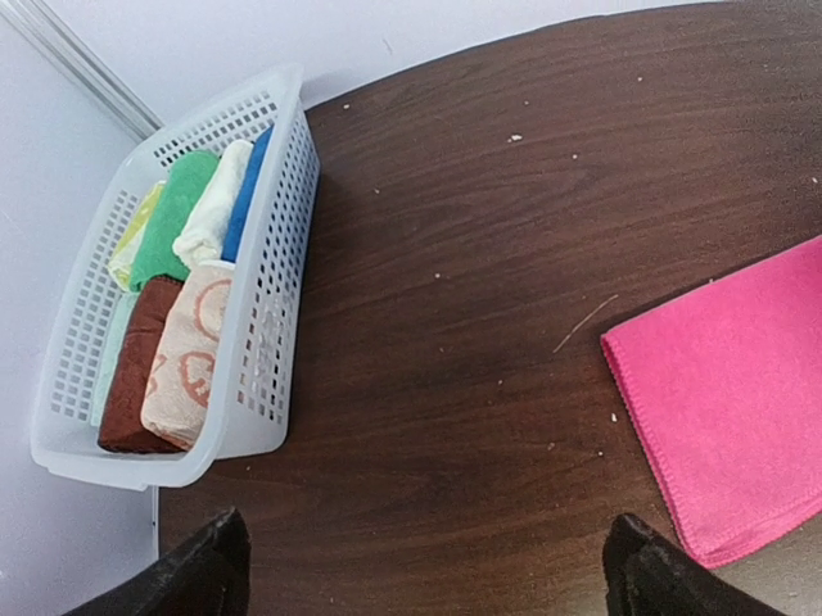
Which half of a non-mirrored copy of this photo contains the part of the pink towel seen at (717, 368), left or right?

right

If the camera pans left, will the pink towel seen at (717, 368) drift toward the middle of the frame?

no

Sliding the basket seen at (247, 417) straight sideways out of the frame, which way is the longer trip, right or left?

right

